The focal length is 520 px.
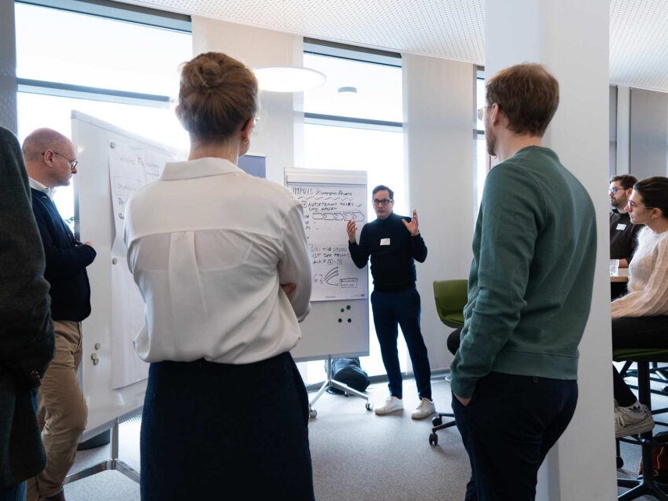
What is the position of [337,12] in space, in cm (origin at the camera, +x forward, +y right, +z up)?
(416, 3, 188)

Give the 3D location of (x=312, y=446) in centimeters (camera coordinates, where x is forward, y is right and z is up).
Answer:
(323, -13, -121)

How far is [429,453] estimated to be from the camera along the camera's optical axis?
9.84 feet

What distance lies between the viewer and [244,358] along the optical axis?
1.07 m

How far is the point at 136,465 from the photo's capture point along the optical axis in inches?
119

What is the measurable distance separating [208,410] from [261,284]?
276 millimetres

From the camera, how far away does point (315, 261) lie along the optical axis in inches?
154

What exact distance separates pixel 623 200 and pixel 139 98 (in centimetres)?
396

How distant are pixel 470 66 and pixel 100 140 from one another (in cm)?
400

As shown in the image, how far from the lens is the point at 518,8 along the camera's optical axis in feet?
5.82

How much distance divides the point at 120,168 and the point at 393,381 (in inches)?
96.7

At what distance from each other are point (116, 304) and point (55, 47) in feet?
8.78

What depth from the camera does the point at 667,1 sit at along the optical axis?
399 centimetres

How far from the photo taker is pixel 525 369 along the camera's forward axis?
1171mm

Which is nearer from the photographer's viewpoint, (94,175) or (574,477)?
(574,477)

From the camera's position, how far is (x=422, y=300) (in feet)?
16.2

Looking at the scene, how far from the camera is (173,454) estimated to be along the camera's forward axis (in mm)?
1093

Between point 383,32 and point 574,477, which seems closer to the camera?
point 574,477

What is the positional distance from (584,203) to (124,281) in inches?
79.6

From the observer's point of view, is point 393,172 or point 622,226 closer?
point 622,226

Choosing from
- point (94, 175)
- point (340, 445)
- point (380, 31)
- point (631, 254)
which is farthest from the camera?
point (380, 31)

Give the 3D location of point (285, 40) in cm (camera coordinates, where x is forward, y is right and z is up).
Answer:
(457, -42, 183)

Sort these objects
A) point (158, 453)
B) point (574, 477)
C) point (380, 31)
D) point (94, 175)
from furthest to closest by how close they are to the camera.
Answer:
point (380, 31) → point (94, 175) → point (574, 477) → point (158, 453)
